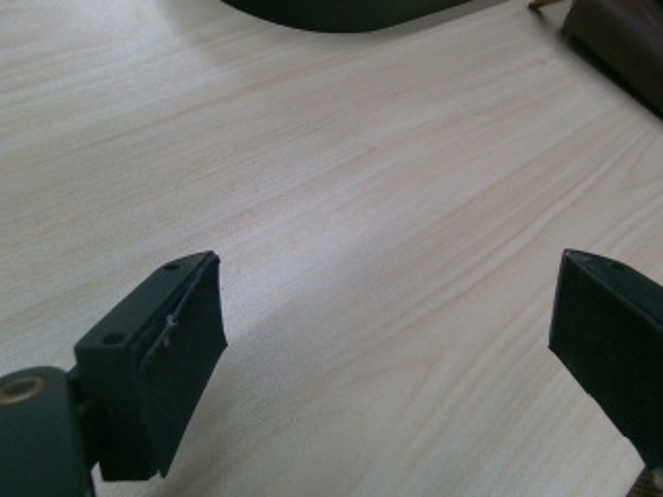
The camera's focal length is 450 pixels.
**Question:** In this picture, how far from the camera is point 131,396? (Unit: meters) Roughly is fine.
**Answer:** Around 0.07 meters.

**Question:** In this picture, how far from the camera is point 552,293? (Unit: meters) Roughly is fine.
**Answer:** Around 0.17 meters.

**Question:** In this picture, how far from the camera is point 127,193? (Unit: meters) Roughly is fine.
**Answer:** Around 0.15 meters.

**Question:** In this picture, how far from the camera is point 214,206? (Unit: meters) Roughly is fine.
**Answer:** Around 0.15 meters.

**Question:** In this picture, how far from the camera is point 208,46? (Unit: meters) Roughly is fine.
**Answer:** Around 0.18 meters.

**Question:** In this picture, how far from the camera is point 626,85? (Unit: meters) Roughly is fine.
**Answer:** Around 0.25 meters.

